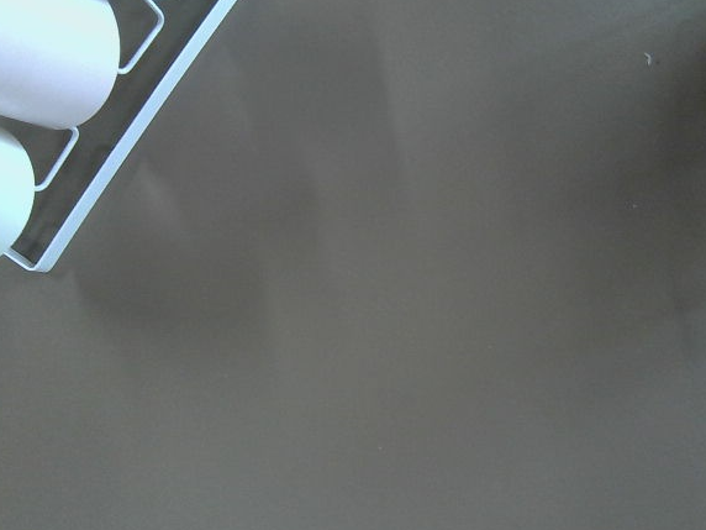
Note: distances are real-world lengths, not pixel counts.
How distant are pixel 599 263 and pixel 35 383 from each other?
0.34 m

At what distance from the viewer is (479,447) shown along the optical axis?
1.064ft

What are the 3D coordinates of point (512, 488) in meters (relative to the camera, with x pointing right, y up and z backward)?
(0.090, -0.126, -0.321)

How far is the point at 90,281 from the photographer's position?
1.140ft

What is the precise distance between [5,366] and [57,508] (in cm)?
9.0

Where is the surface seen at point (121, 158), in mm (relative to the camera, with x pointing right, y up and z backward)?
(-141, 65, -353)

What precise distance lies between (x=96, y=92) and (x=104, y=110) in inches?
3.35

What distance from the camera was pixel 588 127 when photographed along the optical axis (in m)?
0.34

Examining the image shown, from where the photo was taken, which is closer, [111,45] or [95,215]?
[111,45]

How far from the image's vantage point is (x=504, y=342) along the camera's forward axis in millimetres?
329

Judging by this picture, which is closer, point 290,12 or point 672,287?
point 672,287

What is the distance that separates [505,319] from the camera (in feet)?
1.08

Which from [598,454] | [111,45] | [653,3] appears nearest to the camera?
[111,45]

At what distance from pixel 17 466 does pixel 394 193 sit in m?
0.28

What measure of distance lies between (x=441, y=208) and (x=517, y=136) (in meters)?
0.06

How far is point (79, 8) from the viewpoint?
0.26m

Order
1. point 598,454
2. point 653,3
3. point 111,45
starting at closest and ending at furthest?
1. point 111,45
2. point 598,454
3. point 653,3

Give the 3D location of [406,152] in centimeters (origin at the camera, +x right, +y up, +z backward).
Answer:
(3.2, 6.7, -34.2)

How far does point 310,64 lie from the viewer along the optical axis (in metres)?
0.35

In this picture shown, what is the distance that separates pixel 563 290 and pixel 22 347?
322 mm

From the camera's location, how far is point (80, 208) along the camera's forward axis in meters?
0.35

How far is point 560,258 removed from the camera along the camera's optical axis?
1.086ft

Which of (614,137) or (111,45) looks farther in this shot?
(614,137)
